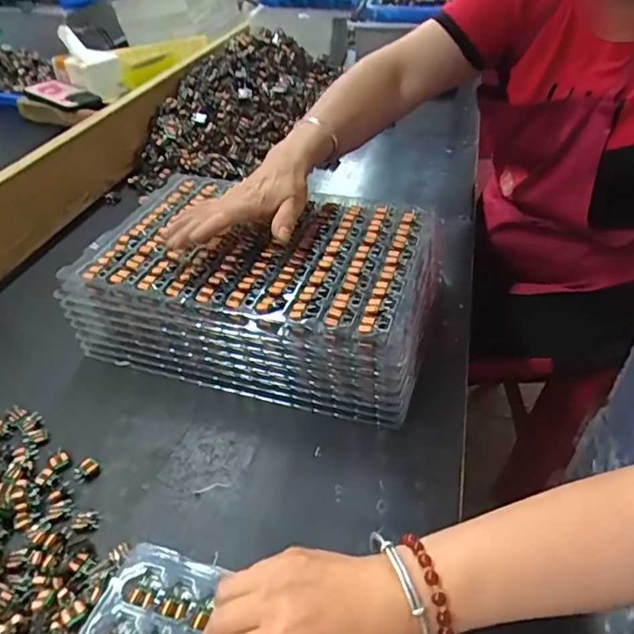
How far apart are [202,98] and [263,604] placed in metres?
0.846

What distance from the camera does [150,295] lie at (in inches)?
19.09

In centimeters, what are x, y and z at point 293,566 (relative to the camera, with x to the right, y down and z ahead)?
(-1.3, 14.3, 30.3)

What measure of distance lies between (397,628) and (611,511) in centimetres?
14.1

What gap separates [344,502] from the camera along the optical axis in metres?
0.424

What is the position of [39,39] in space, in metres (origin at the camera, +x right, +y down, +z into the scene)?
(-0.641, -0.640, 1.223)

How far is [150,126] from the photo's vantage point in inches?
35.81

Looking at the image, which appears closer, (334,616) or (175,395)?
(334,616)

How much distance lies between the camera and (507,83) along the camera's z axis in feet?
2.358

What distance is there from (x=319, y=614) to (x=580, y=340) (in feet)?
2.057

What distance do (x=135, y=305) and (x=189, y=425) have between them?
0.123 metres

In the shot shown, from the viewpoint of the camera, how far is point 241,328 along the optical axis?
0.468 meters

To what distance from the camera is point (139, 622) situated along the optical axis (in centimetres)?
34.1

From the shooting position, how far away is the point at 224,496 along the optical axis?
1.417 ft

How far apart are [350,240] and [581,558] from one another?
348mm

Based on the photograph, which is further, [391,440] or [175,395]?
[175,395]

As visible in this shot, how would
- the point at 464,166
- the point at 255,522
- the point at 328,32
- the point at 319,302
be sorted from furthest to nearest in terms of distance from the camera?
the point at 328,32
the point at 464,166
the point at 319,302
the point at 255,522

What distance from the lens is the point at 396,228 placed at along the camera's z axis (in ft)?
1.845

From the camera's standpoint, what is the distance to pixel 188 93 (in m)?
0.944

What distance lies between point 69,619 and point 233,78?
2.829ft

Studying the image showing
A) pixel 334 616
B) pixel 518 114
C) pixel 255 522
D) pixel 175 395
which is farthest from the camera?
pixel 518 114

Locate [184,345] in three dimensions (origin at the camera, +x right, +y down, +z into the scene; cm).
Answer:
(-12.5, 2.7, 50.2)

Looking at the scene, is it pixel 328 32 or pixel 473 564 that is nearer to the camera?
pixel 473 564
